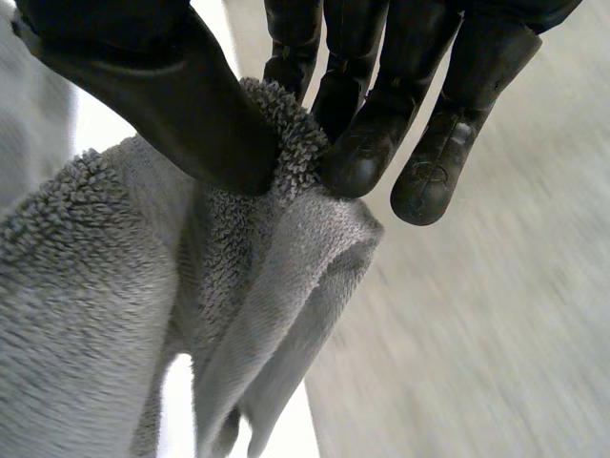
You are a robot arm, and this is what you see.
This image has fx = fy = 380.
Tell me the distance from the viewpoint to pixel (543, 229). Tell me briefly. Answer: Maybe 523mm.
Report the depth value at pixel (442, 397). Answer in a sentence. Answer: The depth is 531mm.
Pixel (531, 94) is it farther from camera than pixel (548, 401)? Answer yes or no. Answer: yes
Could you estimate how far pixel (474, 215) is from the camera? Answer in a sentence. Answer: The depth is 560mm.
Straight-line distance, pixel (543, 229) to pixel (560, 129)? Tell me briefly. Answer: ~149mm
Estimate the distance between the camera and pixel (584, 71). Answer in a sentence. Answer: I'd estimate 539mm.
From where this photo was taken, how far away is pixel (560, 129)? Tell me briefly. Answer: Looks like 537mm.
